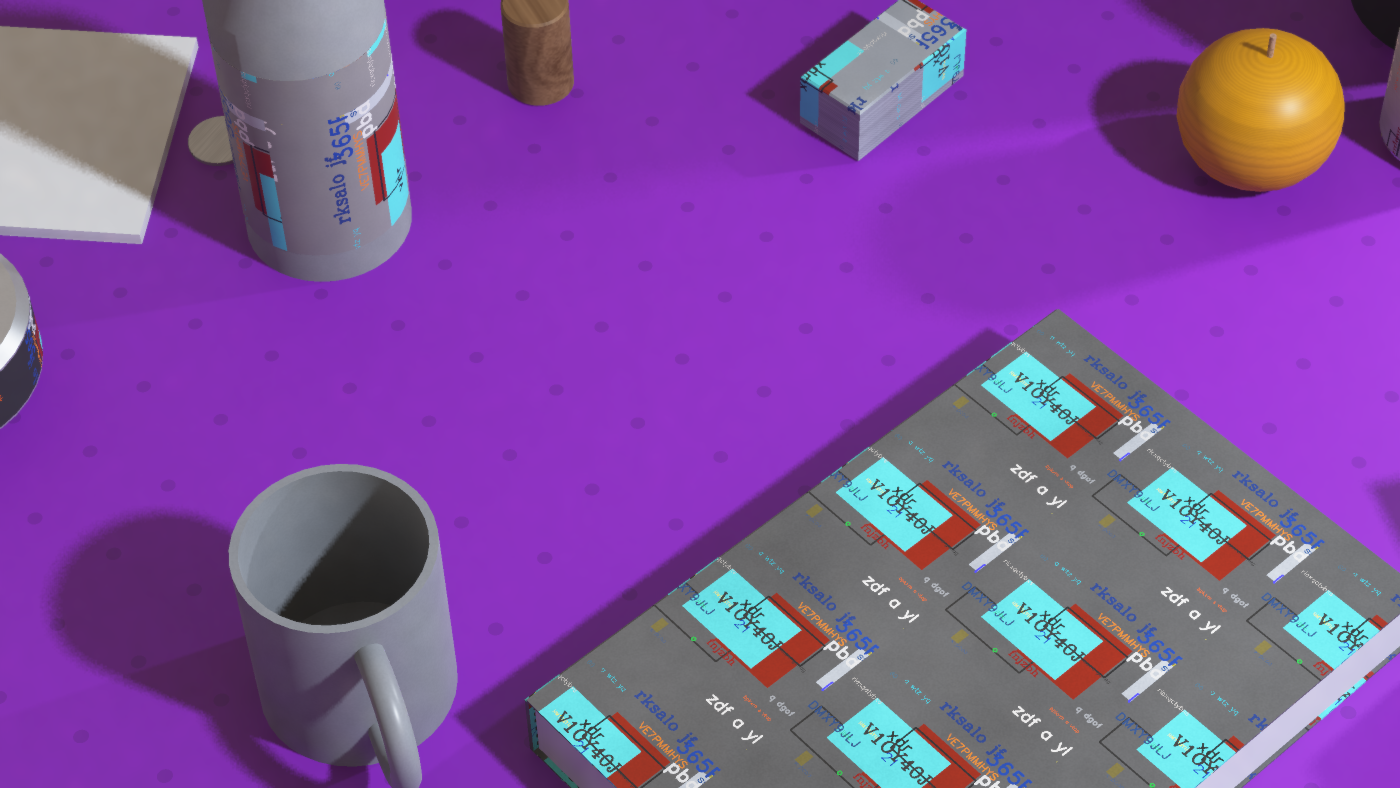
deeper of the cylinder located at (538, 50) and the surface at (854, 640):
cylinder located at (538, 50)
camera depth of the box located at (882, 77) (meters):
1.187
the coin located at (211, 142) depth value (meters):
1.206
